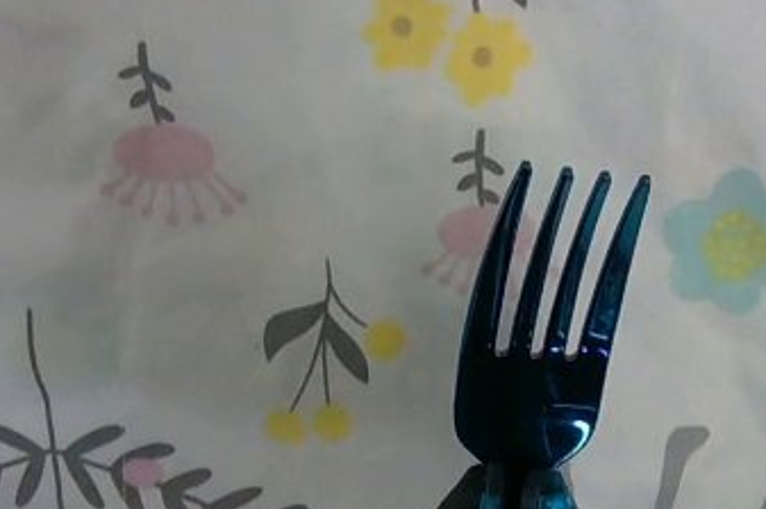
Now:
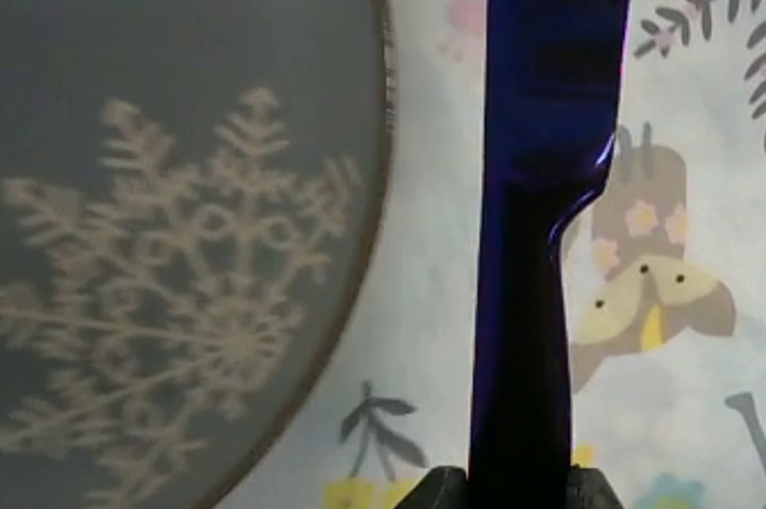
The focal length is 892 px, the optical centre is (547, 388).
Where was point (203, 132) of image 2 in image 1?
out of view
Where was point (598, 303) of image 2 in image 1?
out of view
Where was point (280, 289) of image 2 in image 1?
out of view
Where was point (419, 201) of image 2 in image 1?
out of view
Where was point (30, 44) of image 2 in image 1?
out of view
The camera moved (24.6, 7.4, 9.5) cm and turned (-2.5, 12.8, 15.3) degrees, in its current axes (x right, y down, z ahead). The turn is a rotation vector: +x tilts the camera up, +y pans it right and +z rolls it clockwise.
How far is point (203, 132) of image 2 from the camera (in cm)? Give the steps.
Match in image 1: out of view, so can't triangulate
Depth by eye ≈ 16.8 cm
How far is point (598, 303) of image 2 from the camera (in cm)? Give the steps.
Match in image 1: out of view, so can't triangulate
Depth by eye ≈ 22.0 cm
